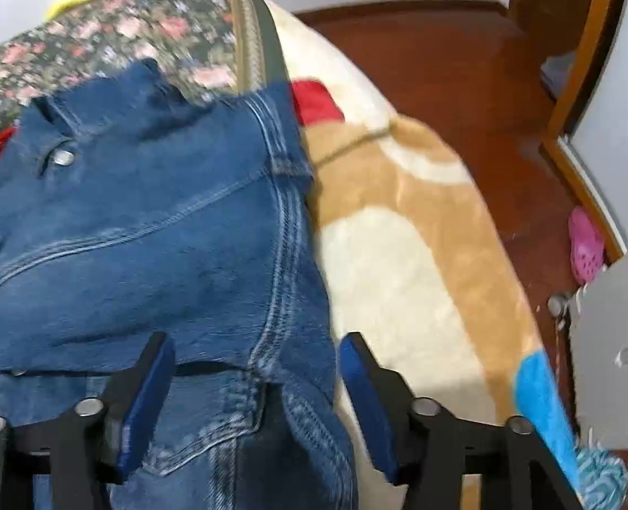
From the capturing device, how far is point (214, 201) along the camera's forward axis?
0.210m

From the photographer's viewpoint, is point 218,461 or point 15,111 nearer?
point 218,461

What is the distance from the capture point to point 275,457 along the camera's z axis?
142 millimetres

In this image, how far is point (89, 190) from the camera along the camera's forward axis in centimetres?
23.8

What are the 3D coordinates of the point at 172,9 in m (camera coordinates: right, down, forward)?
(-0.211, -0.408, 0.421)

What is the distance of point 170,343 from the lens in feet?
0.321

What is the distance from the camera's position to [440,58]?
3.886ft

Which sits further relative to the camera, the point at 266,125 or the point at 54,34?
the point at 54,34

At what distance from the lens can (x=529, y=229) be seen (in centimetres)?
83.5

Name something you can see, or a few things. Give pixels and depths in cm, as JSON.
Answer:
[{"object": "red-brown wooden floor", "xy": [459, 70], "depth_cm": 114.5}]

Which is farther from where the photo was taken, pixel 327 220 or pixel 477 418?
pixel 327 220

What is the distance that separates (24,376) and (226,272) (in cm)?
16.3

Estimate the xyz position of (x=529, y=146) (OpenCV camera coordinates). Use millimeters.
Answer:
(757, -358, 964)

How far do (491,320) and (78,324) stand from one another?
0.867 ft

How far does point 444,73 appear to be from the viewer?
113.2 cm

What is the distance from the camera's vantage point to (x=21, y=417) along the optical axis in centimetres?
13.9

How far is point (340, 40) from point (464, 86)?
547 millimetres

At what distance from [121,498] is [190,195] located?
0.644 ft
